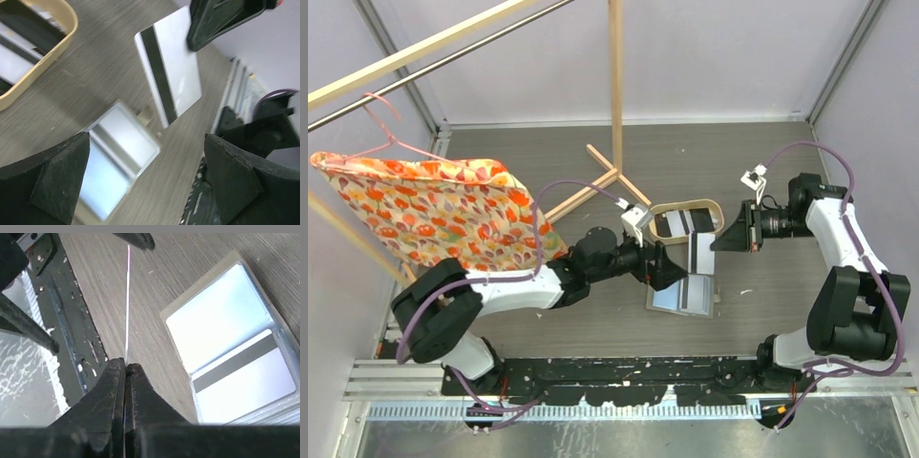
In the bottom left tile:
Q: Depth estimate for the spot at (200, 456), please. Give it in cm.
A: It's roughly 3.4 cm from the lens.
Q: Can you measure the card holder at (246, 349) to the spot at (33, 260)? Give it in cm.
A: Straight line: 45.0 cm.
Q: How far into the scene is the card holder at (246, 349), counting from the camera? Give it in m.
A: Approximately 0.287 m.
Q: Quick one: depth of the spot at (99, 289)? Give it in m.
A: Looks like 0.468 m.
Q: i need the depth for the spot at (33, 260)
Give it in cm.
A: The camera is 59.9 cm from the spot at (33, 260).
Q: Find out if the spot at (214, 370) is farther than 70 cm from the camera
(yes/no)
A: no
